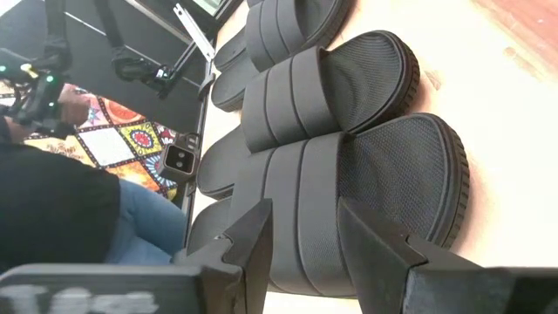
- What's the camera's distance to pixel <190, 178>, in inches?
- 16.5 in
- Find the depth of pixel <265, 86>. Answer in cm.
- 24.2 cm
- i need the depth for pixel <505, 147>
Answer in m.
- 0.141 m
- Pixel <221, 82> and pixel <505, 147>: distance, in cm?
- 37.2 cm
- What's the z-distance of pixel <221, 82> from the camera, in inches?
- 17.0 in
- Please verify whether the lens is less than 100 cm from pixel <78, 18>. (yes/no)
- no
